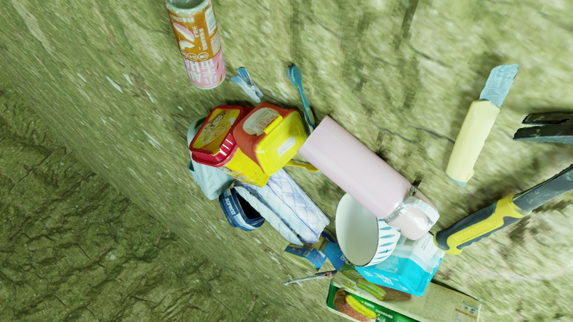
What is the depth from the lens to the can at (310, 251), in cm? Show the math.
Edge pixels: (283, 252), (342, 252)
Actual size across the line of sight ~ 13.0 cm
Size in the image = 342 - 283 = 59 px
Focal length ~ 410 px
Depth = focal length * actual size / size in the image = 410 * 13.0 / 59 = 90.3 cm
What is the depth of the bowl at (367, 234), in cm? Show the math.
Edge pixels: (336, 208), (393, 250)
Actual size across the line of sight ~ 10.9 cm
Size in the image = sqrt((393 - 336)**2 + (250 - 208)**2) = 71 px
Depth = focal length * actual size / size in the image = 410 * 10.9 / 71 = 62.9 cm
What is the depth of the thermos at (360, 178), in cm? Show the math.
Edge pixels: (311, 133), (430, 229)
Actual size across the line of sight ~ 20.2 cm
Size in the image = sqrt((430 - 311)**2 + (229 - 133)**2) = 153 px
Depth = focal length * actual size / size in the image = 410 * 20.2 / 153 = 54.1 cm
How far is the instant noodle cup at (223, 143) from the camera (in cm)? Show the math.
Edge pixels: (240, 106), (240, 181)
Actual size across the line of sight ~ 13.1 cm
Size in the image = 181 - 106 = 75 px
Depth = focal length * actual size / size in the image = 410 * 13.1 / 75 = 71.6 cm
